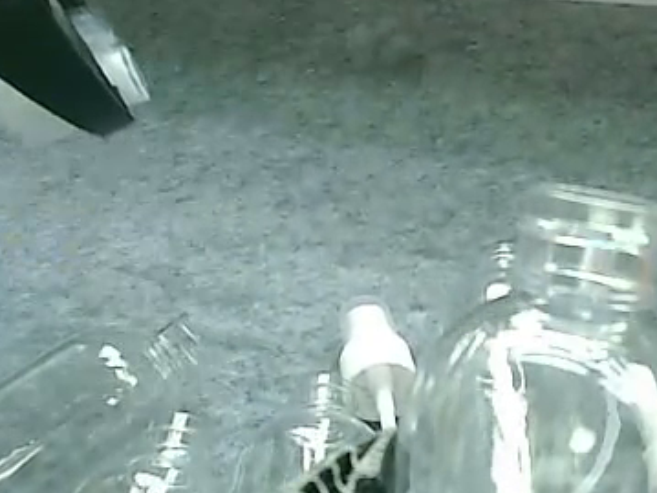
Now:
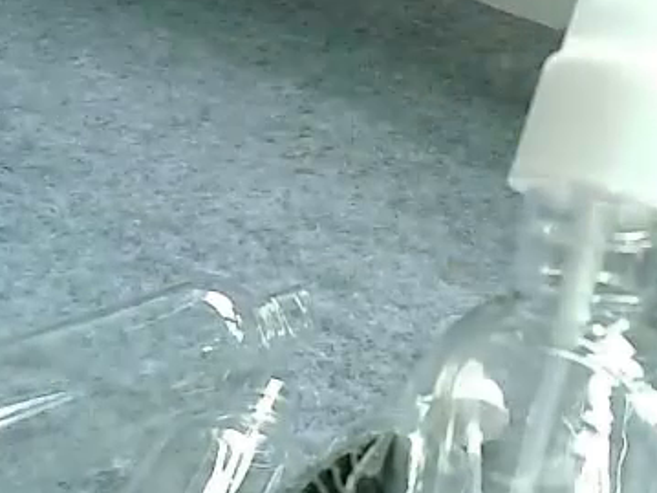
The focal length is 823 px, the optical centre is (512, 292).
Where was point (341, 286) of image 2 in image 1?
[240, 301]
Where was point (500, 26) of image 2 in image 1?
out of view
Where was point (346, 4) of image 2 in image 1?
[196, 21]
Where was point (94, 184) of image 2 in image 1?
out of view
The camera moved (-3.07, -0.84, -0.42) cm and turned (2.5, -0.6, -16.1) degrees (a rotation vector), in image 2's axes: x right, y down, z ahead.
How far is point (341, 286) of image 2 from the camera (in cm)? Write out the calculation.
Same point in image 1: (240, 301)
Lens distortion: small
With the camera's turn undone = (240, 301) rotated by (-2.5, 0.6, 16.1) degrees = (253, 262)
Disparity in x = 253 − 341 = -88 px
Pixels from centre = 253 − 512 = -259 px
Depth = (focal length × move right − pixels from centre × move ahead) / disparity = (823 × (-3.07) − (-259) × (-0.42)) / (-88) = (-2526.61 − 108.78) / (-88) = -2635.39 / (-88) = 29.9 cm
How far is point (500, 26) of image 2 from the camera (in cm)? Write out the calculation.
Same point in image 1: out of view, so can't triangulate
Depth ≈ 48.7 cm
